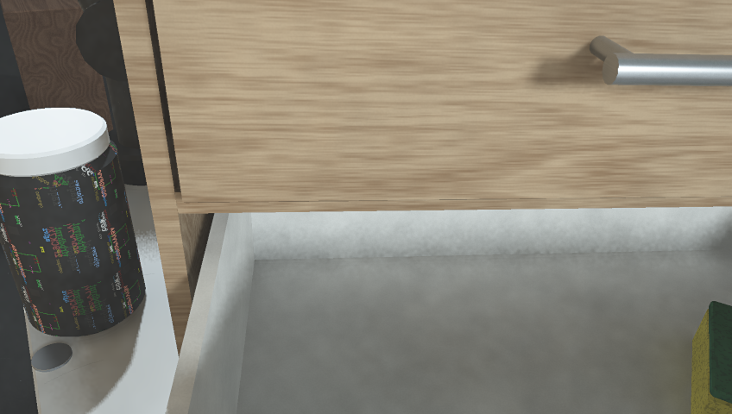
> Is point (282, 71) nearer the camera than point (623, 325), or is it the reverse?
point (282, 71)
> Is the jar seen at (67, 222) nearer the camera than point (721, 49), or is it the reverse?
point (721, 49)
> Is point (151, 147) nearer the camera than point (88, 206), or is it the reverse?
point (151, 147)
